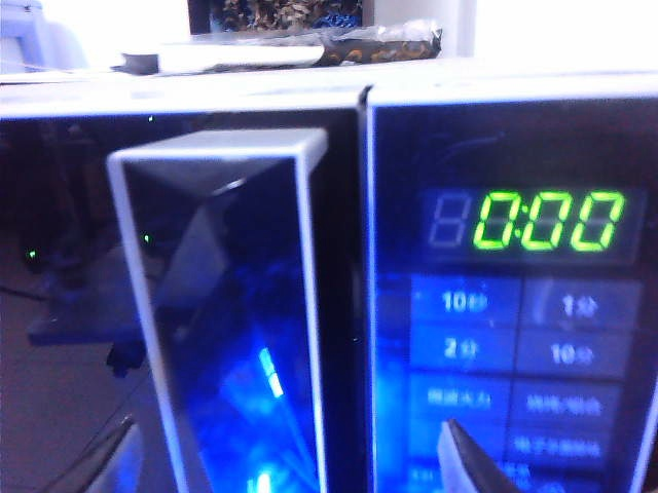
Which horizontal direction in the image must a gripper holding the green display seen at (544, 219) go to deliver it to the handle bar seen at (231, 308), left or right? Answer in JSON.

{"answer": "left"}

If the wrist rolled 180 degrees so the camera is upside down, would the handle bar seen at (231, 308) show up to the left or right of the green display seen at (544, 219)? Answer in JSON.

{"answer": "right"}

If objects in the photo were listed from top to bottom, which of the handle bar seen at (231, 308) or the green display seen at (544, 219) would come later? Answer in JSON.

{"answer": "the handle bar"}

